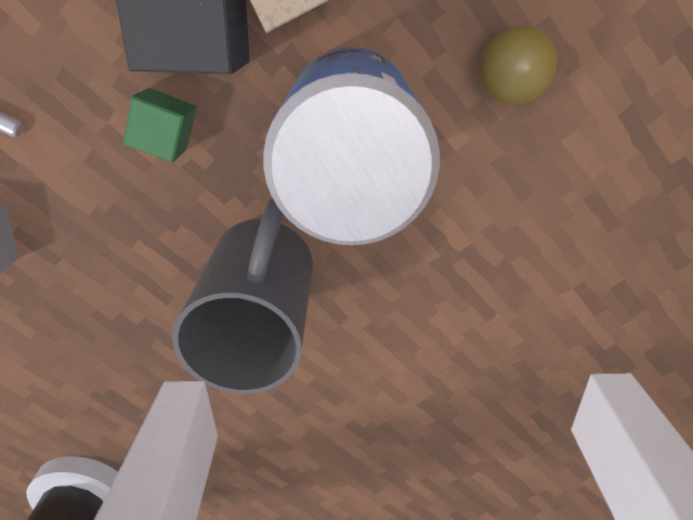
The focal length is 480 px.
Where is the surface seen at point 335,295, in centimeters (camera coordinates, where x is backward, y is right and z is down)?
(-35.9, -0.9, 2.6)

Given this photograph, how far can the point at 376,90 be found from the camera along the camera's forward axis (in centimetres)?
18.2

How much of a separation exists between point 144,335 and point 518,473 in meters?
0.364

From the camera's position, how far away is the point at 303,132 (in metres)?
0.190

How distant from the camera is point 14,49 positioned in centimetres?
27.7

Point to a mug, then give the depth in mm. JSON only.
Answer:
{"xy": [244, 327], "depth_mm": 331}

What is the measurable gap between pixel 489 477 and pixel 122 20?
1.534 ft

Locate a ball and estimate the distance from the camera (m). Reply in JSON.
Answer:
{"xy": [518, 65], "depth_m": 0.243}

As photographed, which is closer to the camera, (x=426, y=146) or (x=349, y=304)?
(x=426, y=146)

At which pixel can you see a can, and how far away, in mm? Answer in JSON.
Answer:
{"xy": [351, 150], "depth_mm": 193}

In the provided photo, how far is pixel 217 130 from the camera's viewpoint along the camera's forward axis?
0.982 feet

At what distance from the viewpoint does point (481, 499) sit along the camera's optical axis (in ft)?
1.566

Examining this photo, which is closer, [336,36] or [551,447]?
[336,36]

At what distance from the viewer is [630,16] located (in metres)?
0.267

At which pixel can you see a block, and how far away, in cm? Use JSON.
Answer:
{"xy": [184, 35], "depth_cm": 22.7}

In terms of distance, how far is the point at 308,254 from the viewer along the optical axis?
0.333 m

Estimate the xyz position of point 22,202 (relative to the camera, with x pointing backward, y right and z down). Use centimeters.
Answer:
(-32.4, -22.0, -3.9)

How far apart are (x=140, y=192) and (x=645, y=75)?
1.062 ft

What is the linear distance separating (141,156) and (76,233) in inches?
3.14

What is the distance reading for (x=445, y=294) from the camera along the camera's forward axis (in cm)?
35.8

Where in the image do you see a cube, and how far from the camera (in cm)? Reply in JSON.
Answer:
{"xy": [159, 125], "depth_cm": 26.9}

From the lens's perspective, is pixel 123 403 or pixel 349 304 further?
pixel 123 403
